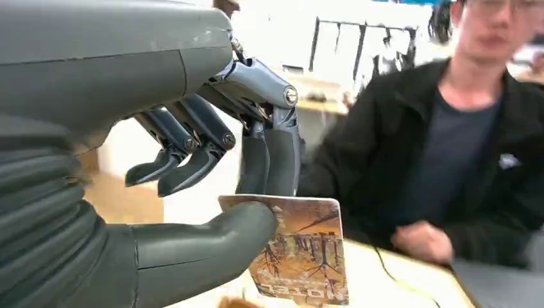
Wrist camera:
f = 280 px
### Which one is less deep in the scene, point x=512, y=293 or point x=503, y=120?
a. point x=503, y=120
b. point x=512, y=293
b. point x=512, y=293

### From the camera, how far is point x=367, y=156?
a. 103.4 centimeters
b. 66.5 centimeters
b. 66.5 centimeters

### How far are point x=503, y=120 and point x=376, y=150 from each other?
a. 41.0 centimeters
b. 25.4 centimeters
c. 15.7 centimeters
b. 25.4 centimeters

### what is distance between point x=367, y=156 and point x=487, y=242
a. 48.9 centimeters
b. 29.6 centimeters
b. 29.6 centimeters

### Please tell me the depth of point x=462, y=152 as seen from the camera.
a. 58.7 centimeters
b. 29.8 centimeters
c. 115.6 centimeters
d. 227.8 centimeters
a. 58.7 centimeters

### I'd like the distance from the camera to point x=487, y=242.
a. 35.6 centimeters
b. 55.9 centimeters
b. 55.9 centimeters

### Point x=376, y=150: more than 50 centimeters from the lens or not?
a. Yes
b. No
a. Yes

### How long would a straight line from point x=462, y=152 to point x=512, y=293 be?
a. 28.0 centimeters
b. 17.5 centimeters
a. 28.0 centimeters

